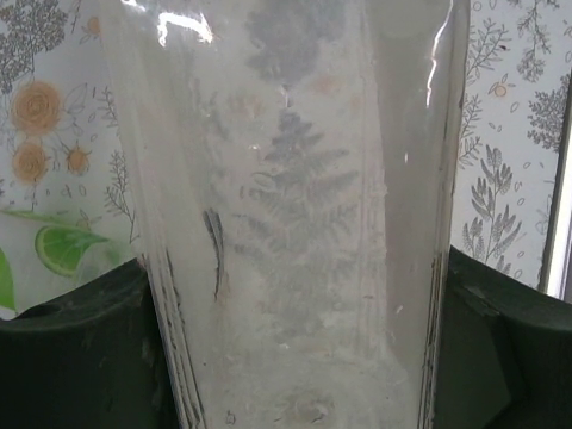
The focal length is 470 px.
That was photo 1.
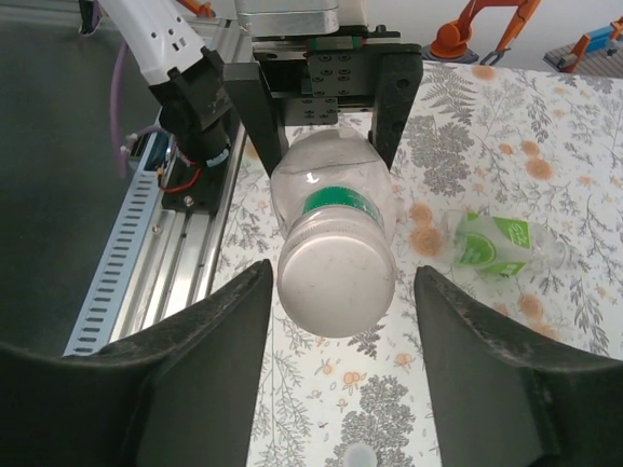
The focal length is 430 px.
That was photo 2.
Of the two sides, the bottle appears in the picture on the right.
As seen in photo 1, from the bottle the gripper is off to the right.
